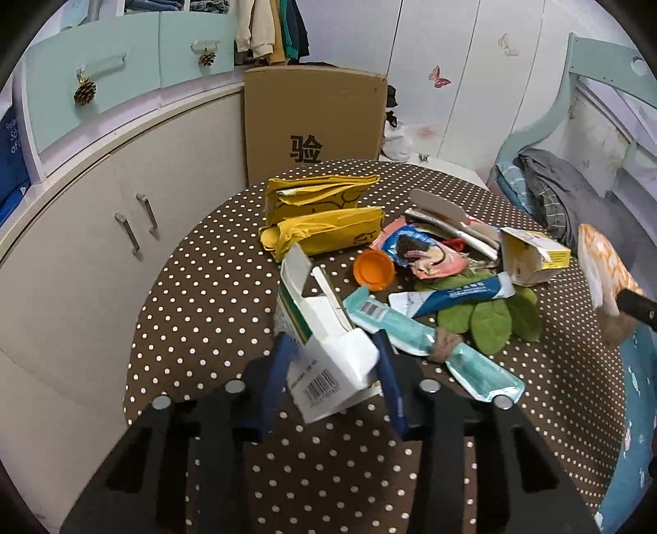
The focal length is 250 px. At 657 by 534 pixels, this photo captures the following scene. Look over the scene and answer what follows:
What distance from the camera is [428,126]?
1193mm

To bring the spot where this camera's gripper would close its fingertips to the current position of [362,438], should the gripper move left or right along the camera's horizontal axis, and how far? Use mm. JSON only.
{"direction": "right", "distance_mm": 19}

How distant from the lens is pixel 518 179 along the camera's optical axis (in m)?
1.071

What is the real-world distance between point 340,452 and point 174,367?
11.7cm

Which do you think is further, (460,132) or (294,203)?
(460,132)

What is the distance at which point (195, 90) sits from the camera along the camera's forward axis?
0.541m

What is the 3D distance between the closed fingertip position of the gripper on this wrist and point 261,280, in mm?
87

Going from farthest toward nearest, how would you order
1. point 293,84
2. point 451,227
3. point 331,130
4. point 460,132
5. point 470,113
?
point 460,132, point 470,113, point 331,130, point 293,84, point 451,227

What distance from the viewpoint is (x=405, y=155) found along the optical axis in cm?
115.3

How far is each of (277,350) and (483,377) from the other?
0.140 metres

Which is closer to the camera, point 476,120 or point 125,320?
point 125,320

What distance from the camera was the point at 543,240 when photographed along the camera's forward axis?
0.668ft

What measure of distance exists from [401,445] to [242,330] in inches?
5.00

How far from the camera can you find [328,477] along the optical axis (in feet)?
0.343

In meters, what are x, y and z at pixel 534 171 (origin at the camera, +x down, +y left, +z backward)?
(-0.557, -1.098, -0.942)

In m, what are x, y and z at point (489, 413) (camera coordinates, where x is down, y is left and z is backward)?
(0.045, -0.052, -0.061)

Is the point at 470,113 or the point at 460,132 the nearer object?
the point at 470,113

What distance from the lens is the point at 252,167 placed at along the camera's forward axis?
82.5 centimetres

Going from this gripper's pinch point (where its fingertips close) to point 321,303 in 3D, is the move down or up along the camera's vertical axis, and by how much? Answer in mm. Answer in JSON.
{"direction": "up", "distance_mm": 20}

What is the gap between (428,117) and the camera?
45.40 inches

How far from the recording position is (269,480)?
100 mm

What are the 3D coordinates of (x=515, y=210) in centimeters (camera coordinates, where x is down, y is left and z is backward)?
(-10.9, -31.7, -33.7)

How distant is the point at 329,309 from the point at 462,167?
1572 millimetres

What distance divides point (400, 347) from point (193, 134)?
2.192ft

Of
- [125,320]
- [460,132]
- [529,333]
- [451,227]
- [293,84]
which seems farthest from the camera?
[460,132]

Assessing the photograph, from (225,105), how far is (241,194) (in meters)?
0.562

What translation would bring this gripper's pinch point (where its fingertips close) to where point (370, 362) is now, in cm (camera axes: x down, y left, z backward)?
(0.3, -1.8, 2.7)
